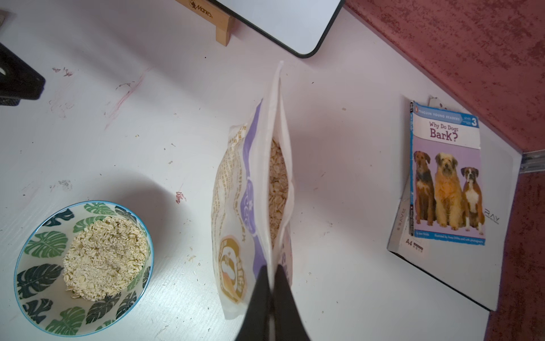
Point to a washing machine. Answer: no washing machine in view
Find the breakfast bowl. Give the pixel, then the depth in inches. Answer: column 44, row 245, 7.9 inches
